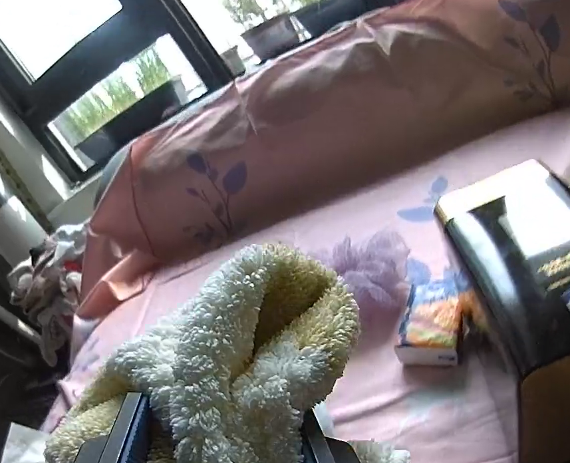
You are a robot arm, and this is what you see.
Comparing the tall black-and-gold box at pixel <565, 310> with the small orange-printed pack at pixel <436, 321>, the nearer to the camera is the tall black-and-gold box.
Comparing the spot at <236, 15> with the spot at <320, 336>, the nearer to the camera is the spot at <320, 336>.
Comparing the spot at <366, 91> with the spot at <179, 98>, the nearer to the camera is the spot at <366, 91>.
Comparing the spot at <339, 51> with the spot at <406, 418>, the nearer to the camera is the spot at <406, 418>.
